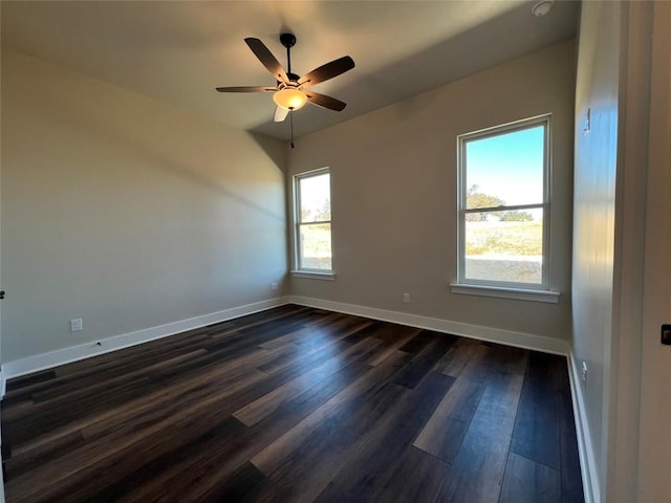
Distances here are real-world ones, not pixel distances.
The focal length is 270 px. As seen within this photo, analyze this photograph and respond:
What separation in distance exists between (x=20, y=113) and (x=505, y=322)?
16.6 feet

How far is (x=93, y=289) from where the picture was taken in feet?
9.57

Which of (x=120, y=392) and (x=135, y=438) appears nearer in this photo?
(x=135, y=438)

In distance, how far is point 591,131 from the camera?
1323 mm

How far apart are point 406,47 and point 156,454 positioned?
352 cm

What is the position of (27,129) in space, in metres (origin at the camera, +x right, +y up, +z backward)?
(-2.82, 1.12, -2.52)

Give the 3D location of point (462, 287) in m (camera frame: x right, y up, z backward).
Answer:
(1.45, -0.41, -3.12)

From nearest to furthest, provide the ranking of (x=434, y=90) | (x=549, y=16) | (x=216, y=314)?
(x=549, y=16), (x=434, y=90), (x=216, y=314)

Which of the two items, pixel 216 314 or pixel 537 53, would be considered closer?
pixel 537 53

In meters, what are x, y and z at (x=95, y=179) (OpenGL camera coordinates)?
(-2.54, 0.76, -2.91)

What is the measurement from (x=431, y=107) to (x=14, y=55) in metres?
4.06

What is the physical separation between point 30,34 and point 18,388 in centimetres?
290

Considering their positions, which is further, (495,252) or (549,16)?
(495,252)

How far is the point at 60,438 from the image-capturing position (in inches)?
65.5

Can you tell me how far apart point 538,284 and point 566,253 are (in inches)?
15.3

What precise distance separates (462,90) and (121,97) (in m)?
3.78

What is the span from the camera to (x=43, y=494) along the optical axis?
4.24 feet

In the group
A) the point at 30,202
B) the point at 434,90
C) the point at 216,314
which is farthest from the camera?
the point at 216,314

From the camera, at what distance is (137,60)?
2.60 metres

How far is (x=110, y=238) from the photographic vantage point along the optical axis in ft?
9.91

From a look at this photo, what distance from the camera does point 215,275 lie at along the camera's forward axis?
395 cm

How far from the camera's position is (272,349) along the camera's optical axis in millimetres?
2918

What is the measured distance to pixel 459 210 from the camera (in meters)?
3.14
